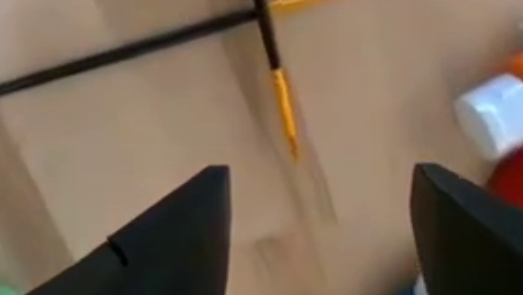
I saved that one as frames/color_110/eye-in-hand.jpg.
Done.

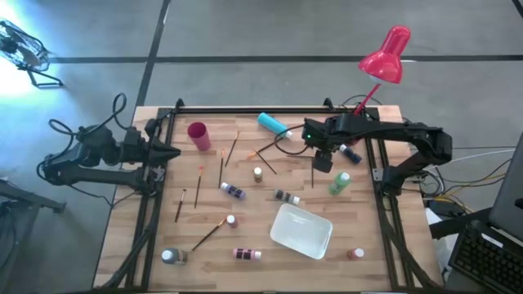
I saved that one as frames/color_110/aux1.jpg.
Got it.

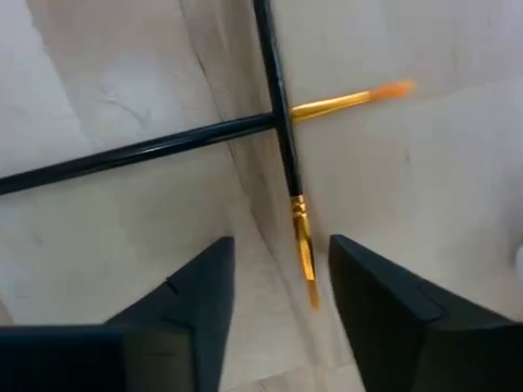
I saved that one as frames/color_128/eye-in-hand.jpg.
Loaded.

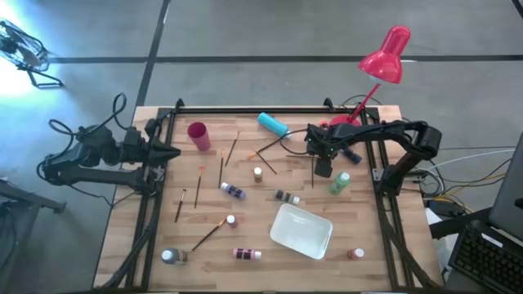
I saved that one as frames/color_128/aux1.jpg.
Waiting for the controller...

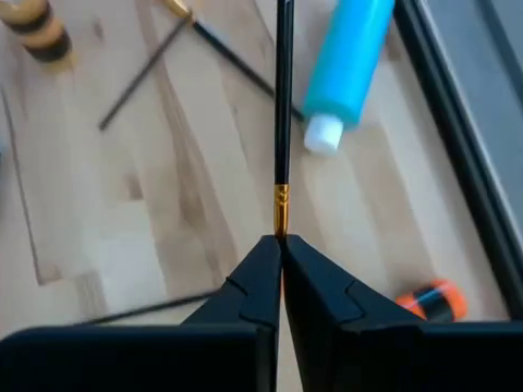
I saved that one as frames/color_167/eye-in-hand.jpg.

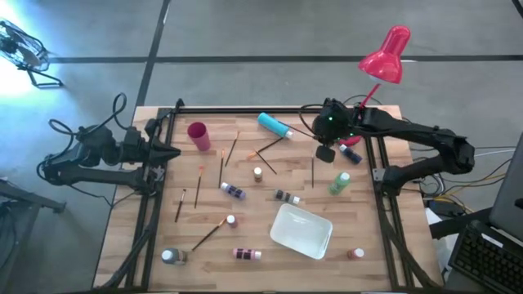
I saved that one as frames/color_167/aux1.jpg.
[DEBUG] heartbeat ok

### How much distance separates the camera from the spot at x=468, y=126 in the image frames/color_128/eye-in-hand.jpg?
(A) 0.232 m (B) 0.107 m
(B) 0.107 m

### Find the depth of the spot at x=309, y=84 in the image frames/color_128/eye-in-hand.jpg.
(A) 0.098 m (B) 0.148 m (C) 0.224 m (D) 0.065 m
(A) 0.098 m

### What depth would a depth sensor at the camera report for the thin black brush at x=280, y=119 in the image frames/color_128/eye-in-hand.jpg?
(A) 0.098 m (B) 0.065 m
(A) 0.098 m

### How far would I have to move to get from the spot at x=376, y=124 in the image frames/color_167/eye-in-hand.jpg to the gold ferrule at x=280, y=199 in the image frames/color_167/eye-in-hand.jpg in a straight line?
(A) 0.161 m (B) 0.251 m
(B) 0.251 m

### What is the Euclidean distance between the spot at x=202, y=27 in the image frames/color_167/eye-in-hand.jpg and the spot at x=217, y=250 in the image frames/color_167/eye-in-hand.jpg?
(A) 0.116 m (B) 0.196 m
(B) 0.196 m

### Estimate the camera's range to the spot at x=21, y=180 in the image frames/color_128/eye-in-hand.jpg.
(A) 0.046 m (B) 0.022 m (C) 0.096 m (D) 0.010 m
(C) 0.096 m

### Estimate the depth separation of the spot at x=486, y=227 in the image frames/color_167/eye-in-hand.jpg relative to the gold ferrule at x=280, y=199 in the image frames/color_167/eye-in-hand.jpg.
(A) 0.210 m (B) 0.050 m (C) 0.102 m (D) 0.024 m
(A) 0.210 m

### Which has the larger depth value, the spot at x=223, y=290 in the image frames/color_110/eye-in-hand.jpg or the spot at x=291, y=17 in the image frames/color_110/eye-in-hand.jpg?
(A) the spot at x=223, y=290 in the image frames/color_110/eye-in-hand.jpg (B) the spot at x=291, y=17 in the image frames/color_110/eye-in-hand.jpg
(B) the spot at x=291, y=17 in the image frames/color_110/eye-in-hand.jpg

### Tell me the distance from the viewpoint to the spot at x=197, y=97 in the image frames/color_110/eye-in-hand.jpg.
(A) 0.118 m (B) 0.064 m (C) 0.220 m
(C) 0.220 m

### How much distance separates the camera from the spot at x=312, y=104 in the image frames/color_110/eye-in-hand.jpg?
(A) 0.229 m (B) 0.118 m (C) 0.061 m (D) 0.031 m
(A) 0.229 m

